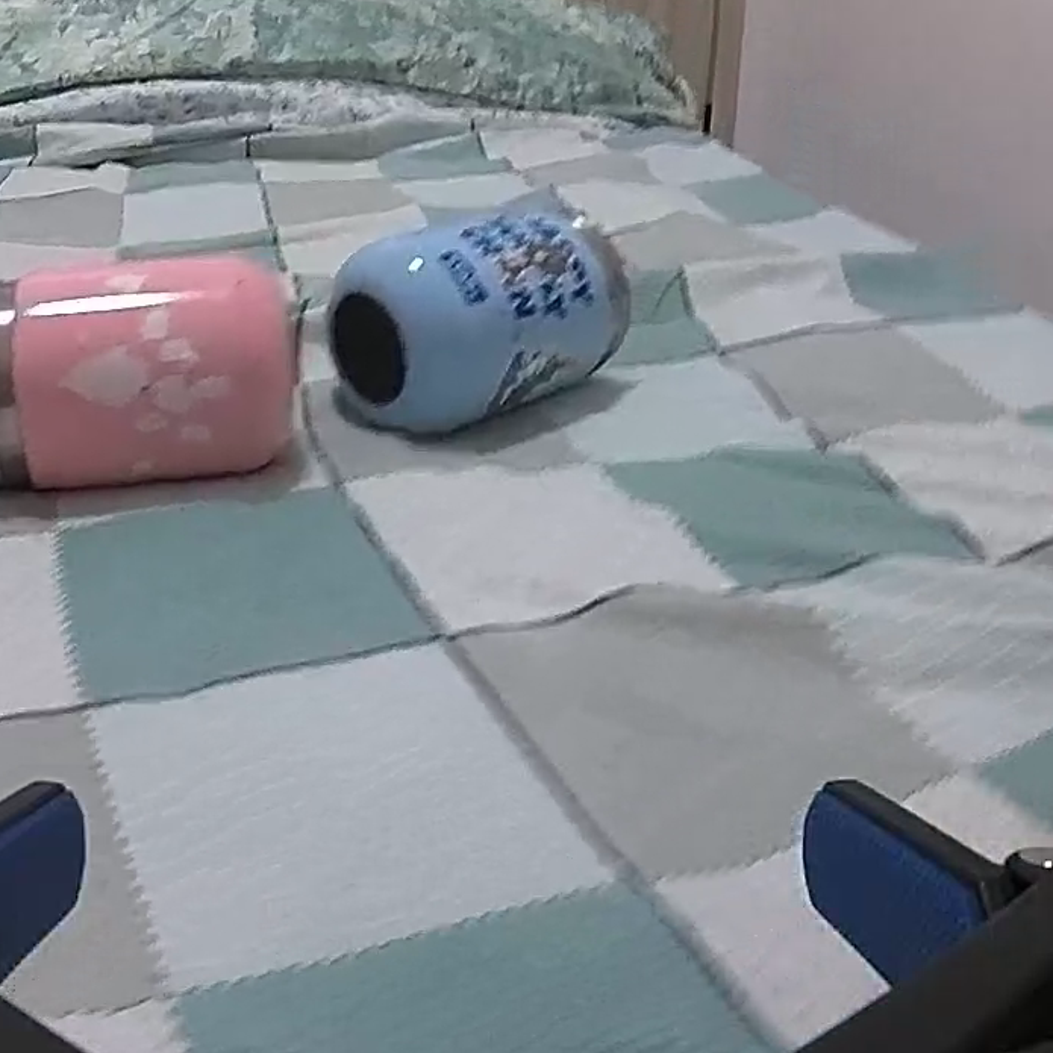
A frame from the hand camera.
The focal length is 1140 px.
(1) Which side should I shove the pink cup @ (131, 374) from, right or left, so it slides out of the frame across the more distant side edge?
Solution: left
(2) After swapping the pink cup @ (131, 374) with the blue cup @ (476, 321), is the pink cup @ (131, 374) on the left or right side of the blue cup @ (476, 321), as seen by the camera?
Solution: right
